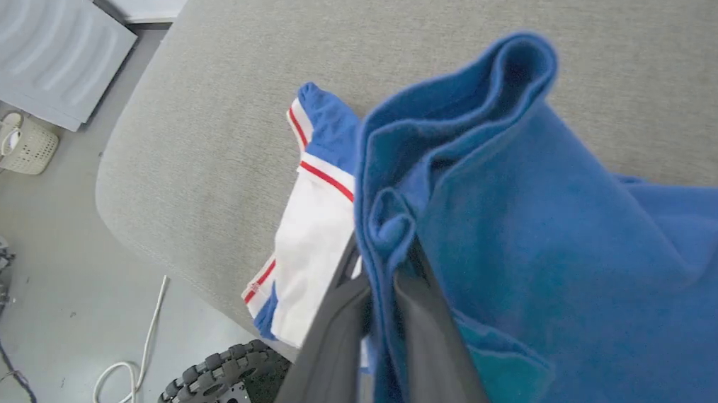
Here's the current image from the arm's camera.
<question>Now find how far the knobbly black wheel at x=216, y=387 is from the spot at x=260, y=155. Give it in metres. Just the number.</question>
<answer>0.530</answer>
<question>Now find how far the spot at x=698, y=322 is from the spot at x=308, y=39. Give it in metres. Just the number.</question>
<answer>0.354</answer>
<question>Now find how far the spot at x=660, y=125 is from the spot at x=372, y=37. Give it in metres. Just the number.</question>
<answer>0.219</answer>
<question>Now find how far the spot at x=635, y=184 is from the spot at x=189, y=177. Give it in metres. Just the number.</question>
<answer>0.362</answer>
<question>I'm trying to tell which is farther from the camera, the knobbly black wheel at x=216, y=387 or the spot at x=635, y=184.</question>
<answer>knobbly black wheel at x=216, y=387</answer>
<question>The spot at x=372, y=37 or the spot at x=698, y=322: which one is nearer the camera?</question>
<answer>spot at x=698, y=322</answer>
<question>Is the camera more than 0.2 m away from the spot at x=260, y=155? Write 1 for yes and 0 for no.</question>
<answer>1</answer>
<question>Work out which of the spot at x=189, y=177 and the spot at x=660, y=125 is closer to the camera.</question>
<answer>spot at x=660, y=125</answer>
